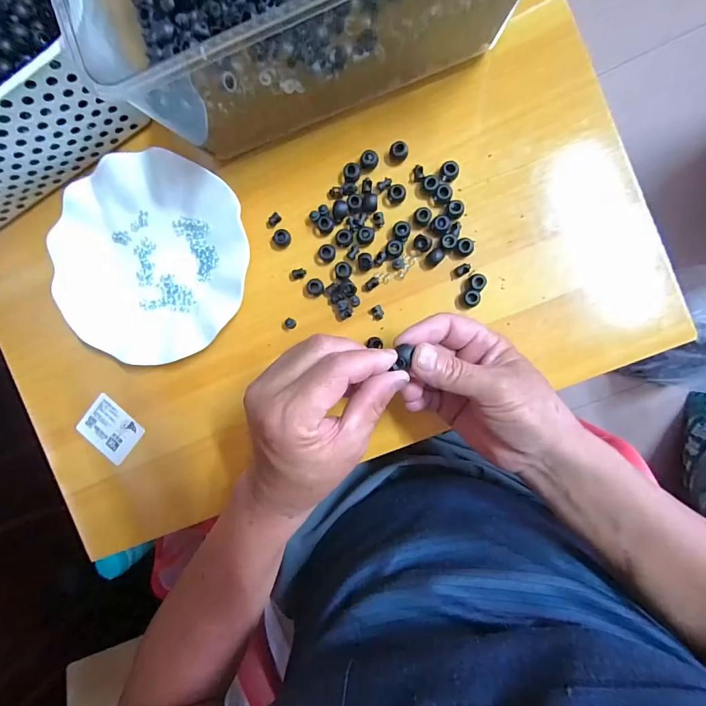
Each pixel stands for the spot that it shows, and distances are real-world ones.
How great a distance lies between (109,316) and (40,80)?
17.6 cm

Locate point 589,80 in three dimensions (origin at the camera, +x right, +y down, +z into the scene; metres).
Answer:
(0.188, -0.217, 0.335)

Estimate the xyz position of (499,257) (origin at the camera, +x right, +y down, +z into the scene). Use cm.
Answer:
(12.4, -8.0, 34.5)

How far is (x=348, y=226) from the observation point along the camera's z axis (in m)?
0.348

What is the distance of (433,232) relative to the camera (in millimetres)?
341

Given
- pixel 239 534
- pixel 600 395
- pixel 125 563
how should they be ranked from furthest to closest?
pixel 600 395
pixel 125 563
pixel 239 534

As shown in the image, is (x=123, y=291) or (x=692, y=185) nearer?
(x=123, y=291)

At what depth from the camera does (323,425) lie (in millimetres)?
229

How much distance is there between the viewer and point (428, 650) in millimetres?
220

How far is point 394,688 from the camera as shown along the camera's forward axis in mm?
202

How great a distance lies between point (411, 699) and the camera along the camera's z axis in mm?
193

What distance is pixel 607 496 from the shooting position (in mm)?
256

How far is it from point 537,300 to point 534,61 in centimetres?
19.2

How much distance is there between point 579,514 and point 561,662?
4.08 inches

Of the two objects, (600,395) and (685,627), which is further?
(600,395)

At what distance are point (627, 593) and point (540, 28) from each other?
0.443m

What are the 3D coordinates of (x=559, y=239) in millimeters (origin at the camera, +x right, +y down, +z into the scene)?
(172, -94, 342)

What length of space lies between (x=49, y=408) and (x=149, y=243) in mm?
199

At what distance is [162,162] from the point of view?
34.2cm

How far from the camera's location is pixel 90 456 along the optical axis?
0.370 meters

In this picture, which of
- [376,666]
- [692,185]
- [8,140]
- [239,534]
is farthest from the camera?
[692,185]

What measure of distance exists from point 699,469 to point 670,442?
10.6 cm

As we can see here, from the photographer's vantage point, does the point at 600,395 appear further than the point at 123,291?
Yes
